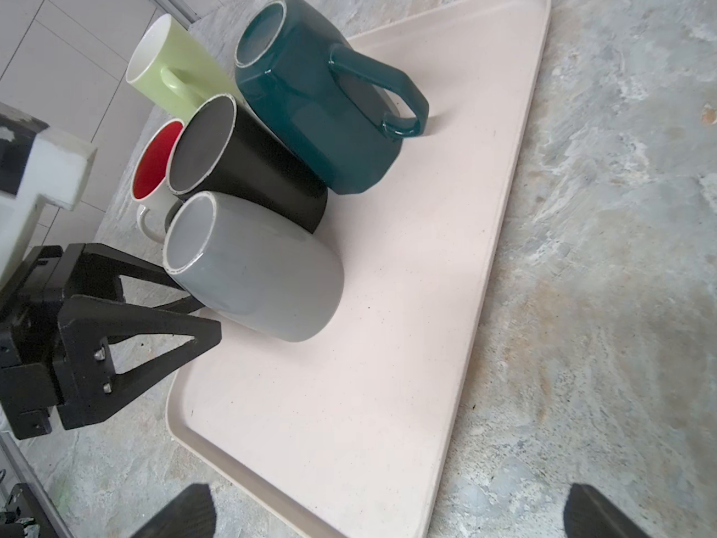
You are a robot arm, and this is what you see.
Q: Taking image rows numbered from the bottom, is the row of the handle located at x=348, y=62 minus the row of the black mug located at x=227, y=158 positive or negative?
A: positive
Q: Suppose this picture is shown in an ordinary, unmirrored preview. Does the black mug located at x=227, y=158 appear on the left or right side of the handle?
A: left
Q: Drawing a vertical line through the handle, how many of the black mug located at x=227, y=158 and the handle lie strictly to its left in the picture: none or one?
A: one
